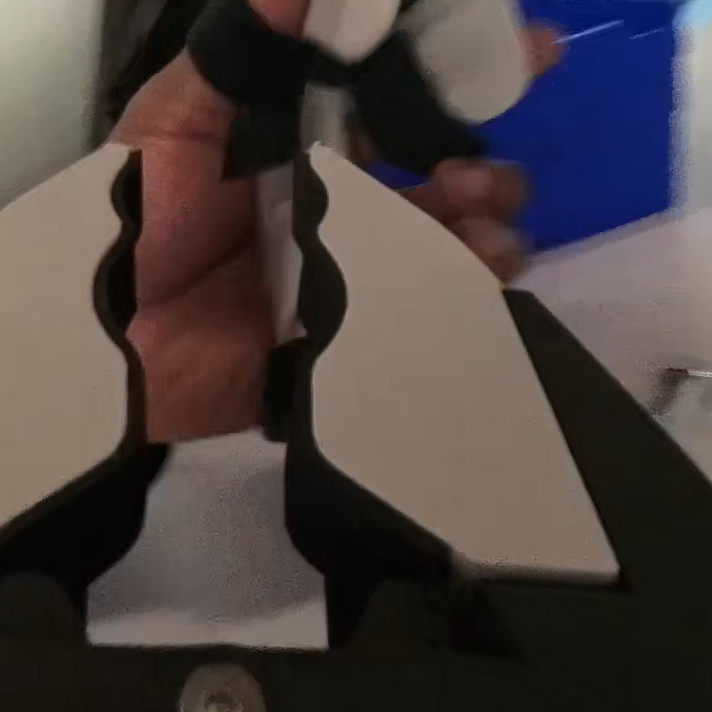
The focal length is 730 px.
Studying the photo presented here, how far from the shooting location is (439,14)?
0.202m

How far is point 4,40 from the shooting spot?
1.096 meters

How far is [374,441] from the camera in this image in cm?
7.6

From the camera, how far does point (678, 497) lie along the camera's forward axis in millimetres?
78

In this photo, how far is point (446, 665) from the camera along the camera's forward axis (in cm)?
5.9
